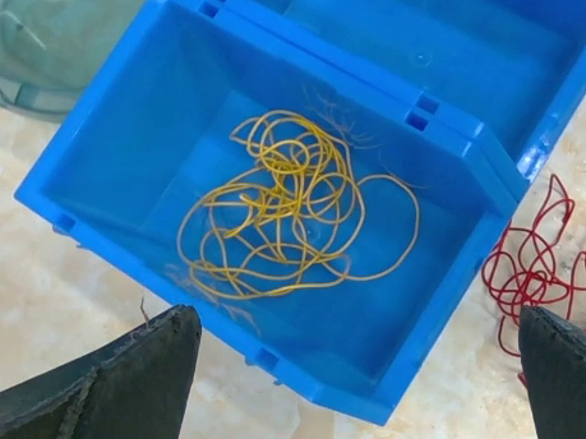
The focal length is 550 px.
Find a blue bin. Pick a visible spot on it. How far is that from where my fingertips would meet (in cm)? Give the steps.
Where the fingertips would meet: pixel (356, 320), depth ≈ 14.9 cm
Blue bin: pixel (198, 70), depth ≈ 36.5 cm
Forward = object depth − fingertip depth = 36.5 − 14.9 = 21.6 cm
Right of the fingertips ≈ -10.5 cm
Down from the fingertips ≈ -13.8 cm
Distance = √(forward² + right² + down²) = √(21.6² + (-10.5)² + (-13.8)²) = 27.7 cm
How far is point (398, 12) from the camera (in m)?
0.412
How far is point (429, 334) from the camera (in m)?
0.318
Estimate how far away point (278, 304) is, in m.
0.385
